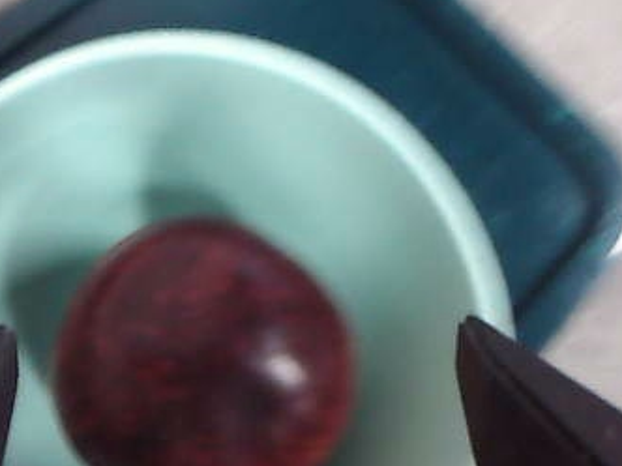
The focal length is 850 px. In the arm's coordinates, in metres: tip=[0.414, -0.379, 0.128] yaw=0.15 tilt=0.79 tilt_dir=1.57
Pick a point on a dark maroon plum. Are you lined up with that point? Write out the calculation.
Dark maroon plum: at (205, 371)
Going straight down, the gripper lands at: (221, 379)
Offset right in the image ≈ -0.003 m
Offset up in the image ≈ 0.001 m
Image right, in the arm's axes = (cos(yaw), sin(yaw)) = (cos(0.15), sin(0.15)) = (0.989, 0.149)
Image up, in the arm's axes = (-sin(yaw), cos(yaw)) = (-0.149, 0.989)
Move = offset right × image right + offset up × image up = -0.003 × (0.989, 0.149) + 0.001 × (-0.149, 0.989) = (-0.003, 0.001) m
New position = tip + move = (0.414, -0.379) + (-0.003, 0.001) = (0.411, -0.378) m
Length of the move = √((-0.003)² + 0.001²) = 0.003 m
Lined up (within 0.02 m)? 0.003 < 0.02, so yes
